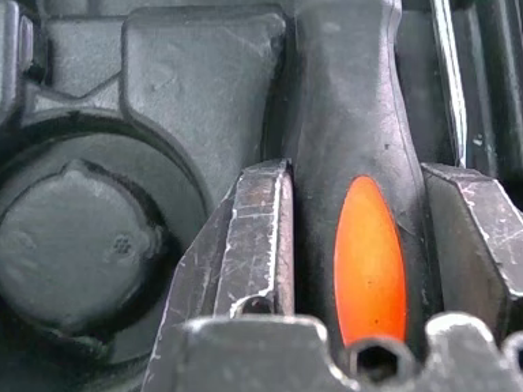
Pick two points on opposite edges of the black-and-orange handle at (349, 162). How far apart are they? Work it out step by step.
Actual size ≈ 2.0 cm
Opposite edges: (295, 168), (414, 155)
Size in the image = √((414 − 295)² + (168 − 155)²) = 120 px
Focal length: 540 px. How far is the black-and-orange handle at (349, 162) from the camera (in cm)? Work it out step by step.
Distance = focal length × actual size ÷ size in the image = 540 × 2.0 ÷ 120 = 9.0 cm
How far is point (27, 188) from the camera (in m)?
0.103
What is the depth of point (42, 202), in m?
0.102
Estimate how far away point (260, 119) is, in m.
0.109
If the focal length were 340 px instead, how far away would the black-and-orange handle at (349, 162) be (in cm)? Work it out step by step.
Distance = focal length × actual size ÷ size in the image = 340 × 2.0 ÷ 120 = 5.7 cm
